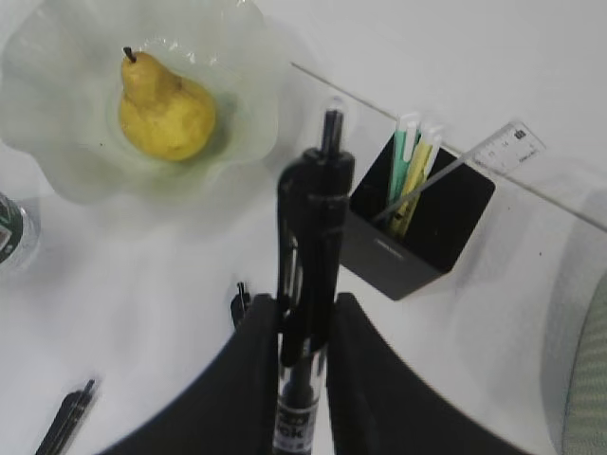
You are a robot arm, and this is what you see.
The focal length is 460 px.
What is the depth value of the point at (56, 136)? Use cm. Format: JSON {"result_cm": 36.7}
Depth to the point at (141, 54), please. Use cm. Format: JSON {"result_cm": 32.9}
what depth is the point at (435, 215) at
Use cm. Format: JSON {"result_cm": 31.6}
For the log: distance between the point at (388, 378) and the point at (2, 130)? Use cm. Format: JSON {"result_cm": 35.5}
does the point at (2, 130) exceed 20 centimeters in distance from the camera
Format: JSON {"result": true}
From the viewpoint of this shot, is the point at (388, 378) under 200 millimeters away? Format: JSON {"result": true}
